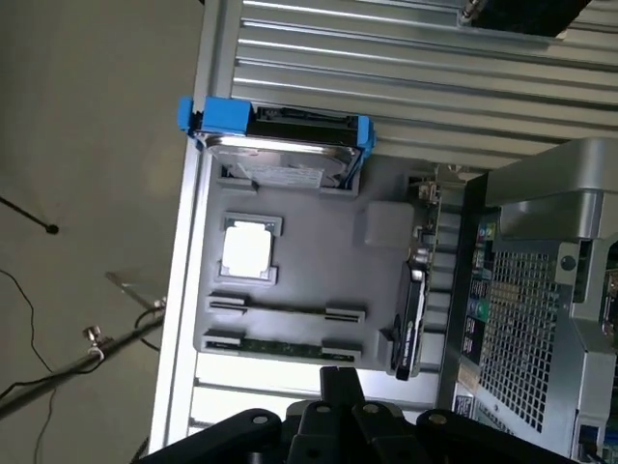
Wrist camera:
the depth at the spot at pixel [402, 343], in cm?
29.7 centimeters
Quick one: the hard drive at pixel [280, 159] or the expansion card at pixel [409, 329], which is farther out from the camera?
The expansion card
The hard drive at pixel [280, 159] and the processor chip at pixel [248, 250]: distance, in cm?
13.0 centimeters
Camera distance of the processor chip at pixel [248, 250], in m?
0.355 meters
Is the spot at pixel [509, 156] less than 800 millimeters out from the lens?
Yep
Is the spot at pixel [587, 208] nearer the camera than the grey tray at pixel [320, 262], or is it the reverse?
The spot at pixel [587, 208]
